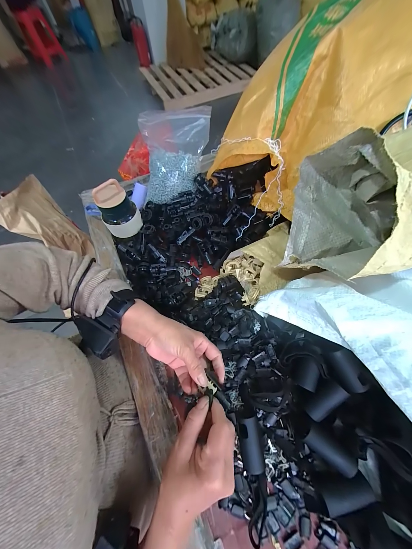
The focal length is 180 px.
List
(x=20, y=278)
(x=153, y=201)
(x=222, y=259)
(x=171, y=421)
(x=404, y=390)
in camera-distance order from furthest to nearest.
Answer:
(x=153, y=201)
(x=222, y=259)
(x=171, y=421)
(x=20, y=278)
(x=404, y=390)

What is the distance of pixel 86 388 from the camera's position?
196 millimetres

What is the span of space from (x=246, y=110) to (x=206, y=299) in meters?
0.400

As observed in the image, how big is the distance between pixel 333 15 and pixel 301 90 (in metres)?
0.124

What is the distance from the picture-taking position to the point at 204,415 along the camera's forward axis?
213 millimetres

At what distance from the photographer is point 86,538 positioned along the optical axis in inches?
5.97

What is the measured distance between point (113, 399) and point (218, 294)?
235mm

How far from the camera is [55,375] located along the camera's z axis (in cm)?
18.0

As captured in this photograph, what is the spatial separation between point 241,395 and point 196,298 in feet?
0.578

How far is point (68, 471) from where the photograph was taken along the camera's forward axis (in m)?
0.155

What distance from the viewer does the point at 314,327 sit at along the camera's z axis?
258mm

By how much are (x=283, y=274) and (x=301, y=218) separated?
106 mm

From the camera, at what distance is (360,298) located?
0.213m

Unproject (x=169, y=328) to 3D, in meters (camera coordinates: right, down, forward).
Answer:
(-0.048, 0.072, 0.243)

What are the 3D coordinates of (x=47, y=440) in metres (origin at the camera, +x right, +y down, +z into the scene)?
(-0.134, 0.141, 0.154)

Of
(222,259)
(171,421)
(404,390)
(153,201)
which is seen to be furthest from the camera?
(153,201)

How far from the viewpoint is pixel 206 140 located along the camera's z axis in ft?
1.394

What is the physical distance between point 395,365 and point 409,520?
20.5 cm

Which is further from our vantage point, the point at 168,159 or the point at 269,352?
the point at 168,159

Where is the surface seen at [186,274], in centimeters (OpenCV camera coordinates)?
(-4.2, 0.1, 39.6)

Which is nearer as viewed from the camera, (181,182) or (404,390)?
(404,390)

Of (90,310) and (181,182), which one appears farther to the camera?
(181,182)

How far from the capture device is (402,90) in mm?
268
